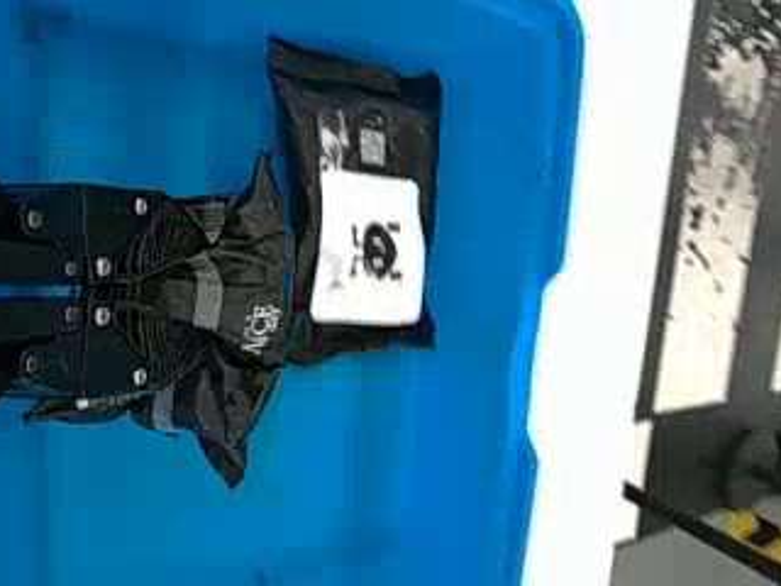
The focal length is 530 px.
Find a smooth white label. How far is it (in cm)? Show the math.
Position in the image: (369, 282)
Endpoints: (365, 324), (376, 177)
Apparent span = √((376 - 365)² + (324 - 177)²) = 147 px
Actual span ≈ 6.4 cm
Distance from the camera = focal length · actual span / apparent span = 530 · 6.4 / 147 = 23.1 cm
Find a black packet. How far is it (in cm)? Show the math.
Position in the image: (362, 113)
Endpoints: (355, 62), (355, 350)
Apparent span = 350 - 62 = 288 px
Actual span ≈ 12.7 cm
Distance from the camera = focal length · actual span / apparent span = 530 · 12.7 / 288 = 23.4 cm
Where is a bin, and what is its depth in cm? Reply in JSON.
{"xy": [89, 91], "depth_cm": 20.1}
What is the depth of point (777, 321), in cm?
196.0
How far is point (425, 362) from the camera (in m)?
0.280
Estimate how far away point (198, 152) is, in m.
0.222
